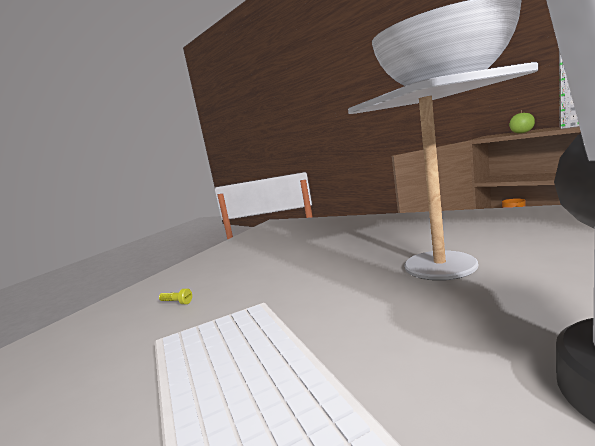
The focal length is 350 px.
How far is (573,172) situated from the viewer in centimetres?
21.4

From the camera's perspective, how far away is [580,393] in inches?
8.40

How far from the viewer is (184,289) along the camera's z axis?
1.646ft

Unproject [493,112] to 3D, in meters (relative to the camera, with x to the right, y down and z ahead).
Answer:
(1.262, -0.711, 2.257)

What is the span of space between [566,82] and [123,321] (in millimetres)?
1455

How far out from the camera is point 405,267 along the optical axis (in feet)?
1.581

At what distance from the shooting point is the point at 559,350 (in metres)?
0.234

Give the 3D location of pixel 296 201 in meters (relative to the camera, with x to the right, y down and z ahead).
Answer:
(-0.005, -0.096, 1.589)

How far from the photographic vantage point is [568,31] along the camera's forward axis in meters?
0.178

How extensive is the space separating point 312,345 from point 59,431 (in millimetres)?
223

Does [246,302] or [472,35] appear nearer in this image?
[472,35]

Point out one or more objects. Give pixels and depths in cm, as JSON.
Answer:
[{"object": "bolt", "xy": [182, 296], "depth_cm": 49.5}, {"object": "bowl", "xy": [448, 39], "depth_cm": 32.1}]

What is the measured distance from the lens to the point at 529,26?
2003 millimetres

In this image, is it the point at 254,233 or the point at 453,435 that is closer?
the point at 453,435

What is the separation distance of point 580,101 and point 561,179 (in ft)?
0.189

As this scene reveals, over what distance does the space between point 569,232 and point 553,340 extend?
306 mm

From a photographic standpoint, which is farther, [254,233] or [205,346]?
[254,233]

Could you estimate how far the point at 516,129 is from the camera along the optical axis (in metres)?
1.290
